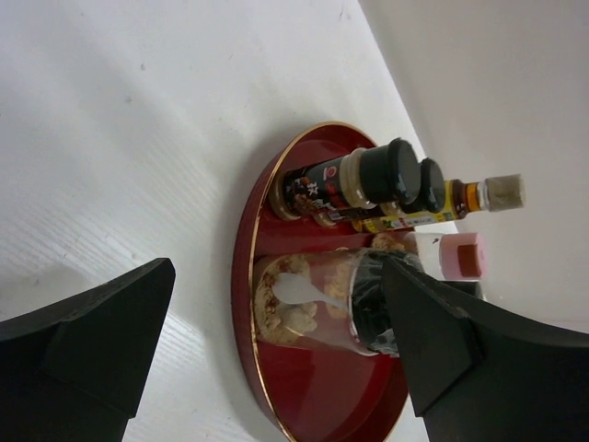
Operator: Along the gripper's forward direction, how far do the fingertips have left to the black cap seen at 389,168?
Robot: Still 3.2 in.
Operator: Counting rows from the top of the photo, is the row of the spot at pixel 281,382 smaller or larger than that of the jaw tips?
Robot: The row number is larger for the spot at pixel 281,382.
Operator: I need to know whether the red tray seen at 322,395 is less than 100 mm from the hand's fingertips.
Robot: no
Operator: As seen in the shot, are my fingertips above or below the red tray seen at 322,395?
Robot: The fingertips appear above the red tray seen at 322,395 in the shot.
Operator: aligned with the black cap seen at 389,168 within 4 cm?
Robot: no
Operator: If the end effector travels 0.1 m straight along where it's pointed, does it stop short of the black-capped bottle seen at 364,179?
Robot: no
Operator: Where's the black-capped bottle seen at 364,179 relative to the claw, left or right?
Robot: Right, judging by the image.
